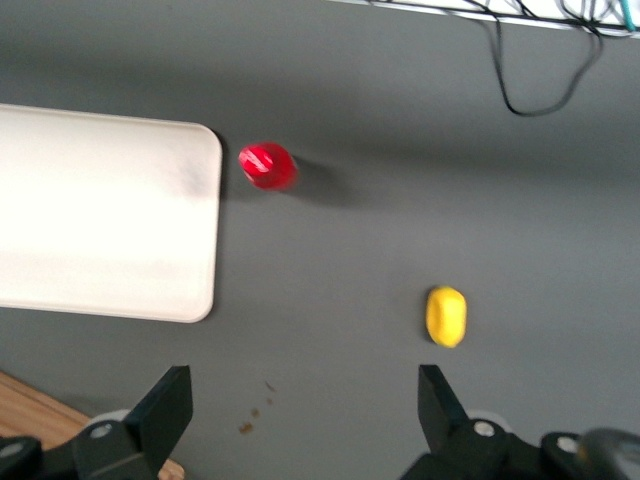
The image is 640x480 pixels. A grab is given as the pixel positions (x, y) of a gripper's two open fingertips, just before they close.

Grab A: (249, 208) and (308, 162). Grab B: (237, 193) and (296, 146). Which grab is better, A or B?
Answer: B

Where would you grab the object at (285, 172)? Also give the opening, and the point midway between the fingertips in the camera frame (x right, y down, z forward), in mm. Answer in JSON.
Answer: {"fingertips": [[251, 195], [285, 143]], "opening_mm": 59, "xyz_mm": [-54, -67, 367]}

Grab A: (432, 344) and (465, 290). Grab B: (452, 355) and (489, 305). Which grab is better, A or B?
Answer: A

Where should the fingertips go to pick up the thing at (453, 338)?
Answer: [[422, 315], [465, 315]]

